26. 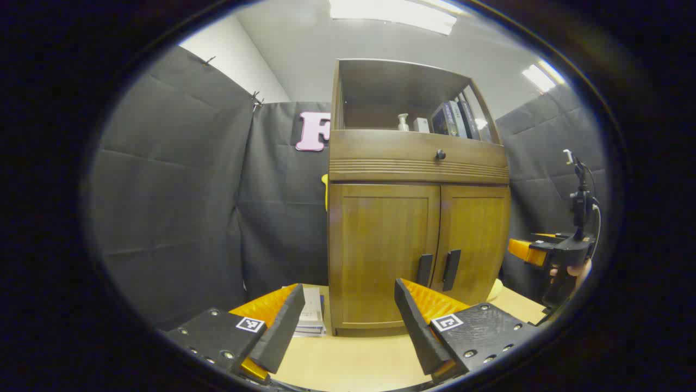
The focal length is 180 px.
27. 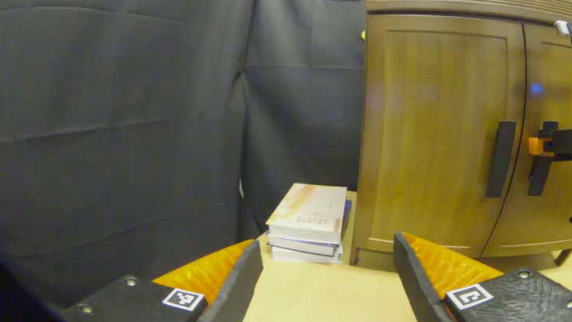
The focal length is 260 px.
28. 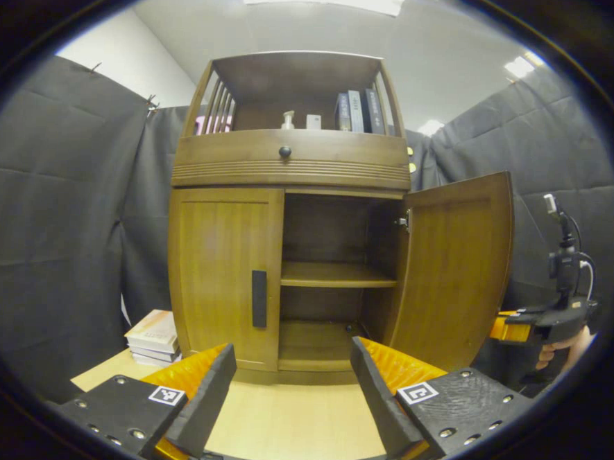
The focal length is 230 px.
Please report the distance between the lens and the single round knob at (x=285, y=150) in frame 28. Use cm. around 49 cm
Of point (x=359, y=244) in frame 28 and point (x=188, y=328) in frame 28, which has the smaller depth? point (x=188, y=328) in frame 28
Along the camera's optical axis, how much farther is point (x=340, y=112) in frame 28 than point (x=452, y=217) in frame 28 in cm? around 35 cm
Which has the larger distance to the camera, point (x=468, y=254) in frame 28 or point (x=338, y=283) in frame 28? point (x=338, y=283) in frame 28
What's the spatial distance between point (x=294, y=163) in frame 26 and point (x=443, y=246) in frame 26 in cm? around 95 cm
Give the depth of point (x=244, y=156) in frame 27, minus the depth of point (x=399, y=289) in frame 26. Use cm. 106 cm
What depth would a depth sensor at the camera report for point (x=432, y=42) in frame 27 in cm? around 34 cm
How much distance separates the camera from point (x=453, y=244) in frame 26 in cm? around 31 cm
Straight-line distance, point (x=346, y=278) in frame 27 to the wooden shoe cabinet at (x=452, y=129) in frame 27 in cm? around 50 cm
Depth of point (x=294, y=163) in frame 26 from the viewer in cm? around 102 cm
